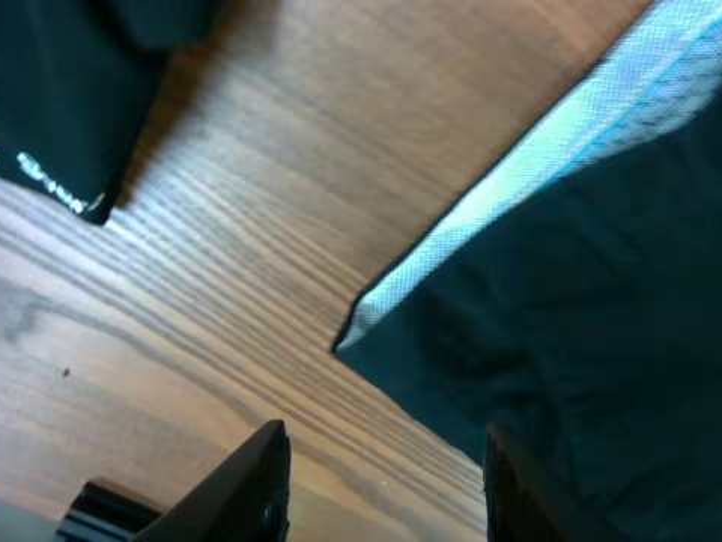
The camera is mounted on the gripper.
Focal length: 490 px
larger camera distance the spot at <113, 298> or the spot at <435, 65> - The spot at <113, 298>.
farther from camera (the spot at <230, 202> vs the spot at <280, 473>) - The spot at <230, 202>.
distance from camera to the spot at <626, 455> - 27 cm.
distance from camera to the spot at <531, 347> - 24 cm.
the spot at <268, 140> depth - 21 cm.
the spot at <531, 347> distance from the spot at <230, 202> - 16 cm.
